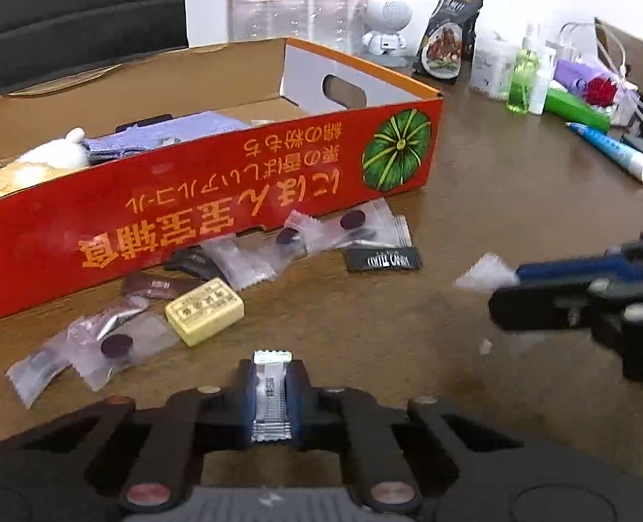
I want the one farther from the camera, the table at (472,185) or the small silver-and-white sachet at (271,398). The table.
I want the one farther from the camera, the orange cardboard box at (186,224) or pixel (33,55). Pixel (33,55).
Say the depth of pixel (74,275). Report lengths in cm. 19.0 cm.
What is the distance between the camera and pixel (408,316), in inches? 8.1 in.
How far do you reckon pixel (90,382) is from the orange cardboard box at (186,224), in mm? 96 mm.
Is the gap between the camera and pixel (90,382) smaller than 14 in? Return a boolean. True
